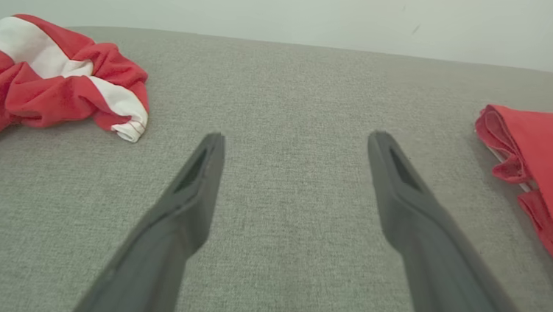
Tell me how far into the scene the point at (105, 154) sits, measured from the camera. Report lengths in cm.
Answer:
26.1 cm.
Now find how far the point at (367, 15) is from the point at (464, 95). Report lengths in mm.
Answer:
The distance is about 312 mm.
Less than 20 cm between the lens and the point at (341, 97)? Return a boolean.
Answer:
False
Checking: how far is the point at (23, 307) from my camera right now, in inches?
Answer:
The depth is 7.3 in.
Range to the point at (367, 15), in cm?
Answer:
The camera is 62.7 cm from the point at (367, 15).
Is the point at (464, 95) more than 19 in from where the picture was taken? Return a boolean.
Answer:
False
